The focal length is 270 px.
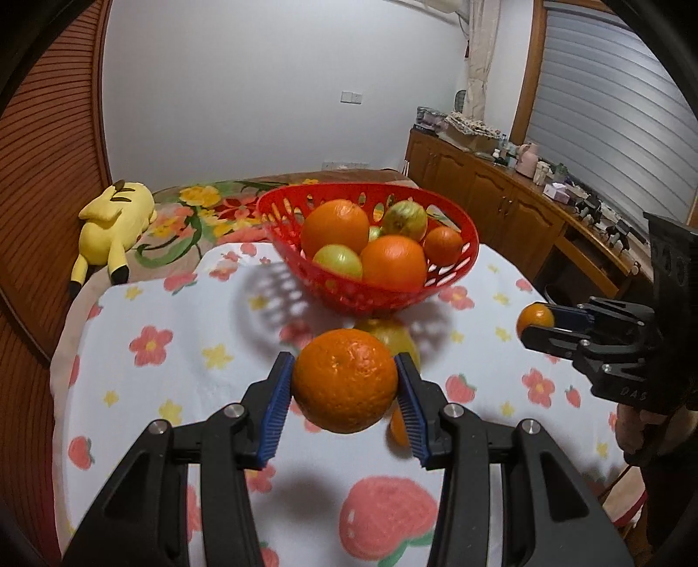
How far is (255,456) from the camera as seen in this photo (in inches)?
2.42

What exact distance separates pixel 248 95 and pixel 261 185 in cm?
91.4

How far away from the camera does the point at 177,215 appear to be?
873 mm

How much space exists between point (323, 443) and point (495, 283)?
0.346 metres

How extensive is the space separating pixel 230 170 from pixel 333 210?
1864mm

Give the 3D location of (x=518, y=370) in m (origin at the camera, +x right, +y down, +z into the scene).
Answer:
(0.203, 0.095, 0.261)

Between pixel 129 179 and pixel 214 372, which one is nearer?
pixel 214 372

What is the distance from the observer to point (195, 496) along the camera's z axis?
13.1 centimetres

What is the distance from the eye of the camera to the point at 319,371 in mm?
98

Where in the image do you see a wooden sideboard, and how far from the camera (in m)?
(501, 205), 1.343 m

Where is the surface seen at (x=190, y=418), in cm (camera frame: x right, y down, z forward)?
(-13.1, 10.7, 17.8)

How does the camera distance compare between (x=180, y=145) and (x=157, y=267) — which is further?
(x=180, y=145)

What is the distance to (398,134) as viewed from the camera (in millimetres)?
1975

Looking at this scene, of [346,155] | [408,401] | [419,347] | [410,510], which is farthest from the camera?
[346,155]

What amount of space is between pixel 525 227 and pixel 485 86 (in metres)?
1.260

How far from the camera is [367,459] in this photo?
18.1 cm

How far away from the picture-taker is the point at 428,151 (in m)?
1.836

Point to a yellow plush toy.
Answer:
(114, 222)

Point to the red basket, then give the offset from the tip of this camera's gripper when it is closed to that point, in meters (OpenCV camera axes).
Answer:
(362, 296), offset (0.013, -0.030, 0.085)

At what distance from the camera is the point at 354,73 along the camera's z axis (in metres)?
1.502
